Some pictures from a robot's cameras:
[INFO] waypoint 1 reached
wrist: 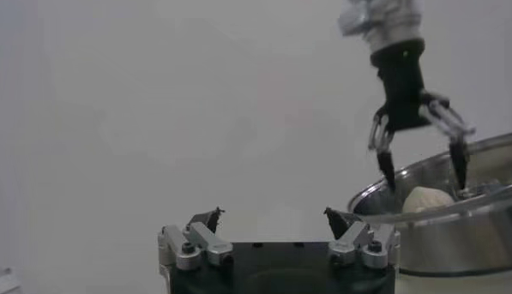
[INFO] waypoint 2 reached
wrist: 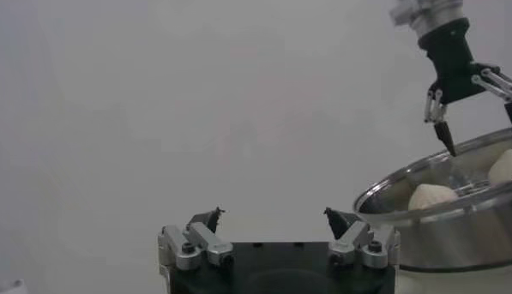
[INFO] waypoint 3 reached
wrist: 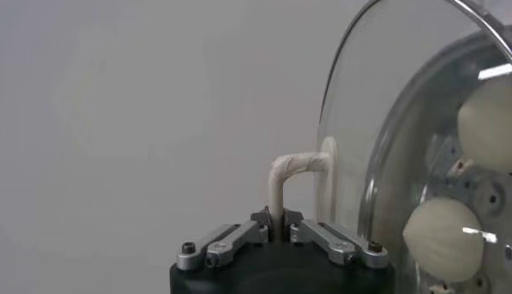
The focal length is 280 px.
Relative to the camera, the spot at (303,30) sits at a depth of 20 in.
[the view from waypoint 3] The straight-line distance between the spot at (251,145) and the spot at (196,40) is 8 in.
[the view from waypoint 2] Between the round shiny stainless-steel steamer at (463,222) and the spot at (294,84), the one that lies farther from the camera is the spot at (294,84).
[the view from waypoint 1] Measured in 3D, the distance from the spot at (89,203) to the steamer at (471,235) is 26 in.
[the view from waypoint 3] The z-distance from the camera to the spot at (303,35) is 20 in.
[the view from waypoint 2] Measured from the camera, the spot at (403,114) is 27 in away.
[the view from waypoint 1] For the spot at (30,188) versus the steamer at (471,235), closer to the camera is the steamer at (471,235).
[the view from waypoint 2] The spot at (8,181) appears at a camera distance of 24 in.
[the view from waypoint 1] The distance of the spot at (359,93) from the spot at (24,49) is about 29 in.
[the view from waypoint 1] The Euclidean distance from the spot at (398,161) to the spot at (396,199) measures 9 in.
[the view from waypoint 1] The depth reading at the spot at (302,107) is 26 in.
